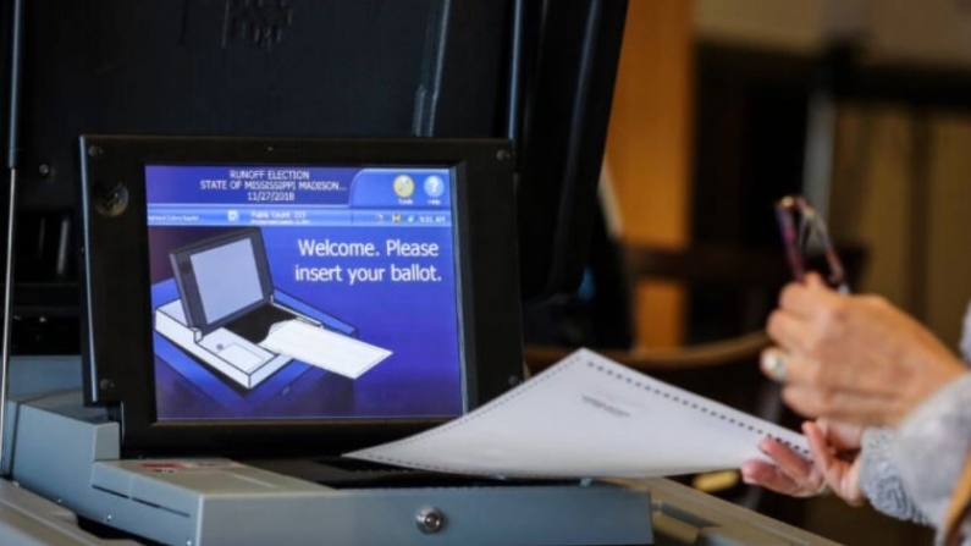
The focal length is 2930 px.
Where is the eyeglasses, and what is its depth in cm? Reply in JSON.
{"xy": [809, 242], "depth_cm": 238.9}
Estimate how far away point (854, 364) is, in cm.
197.8
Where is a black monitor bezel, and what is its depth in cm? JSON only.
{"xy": [133, 315], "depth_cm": 224.7}
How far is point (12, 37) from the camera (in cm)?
229.0
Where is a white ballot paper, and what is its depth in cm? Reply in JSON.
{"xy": [588, 430], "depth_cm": 208.3}
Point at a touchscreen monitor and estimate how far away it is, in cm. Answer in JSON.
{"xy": [304, 291], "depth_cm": 230.0}
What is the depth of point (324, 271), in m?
2.310
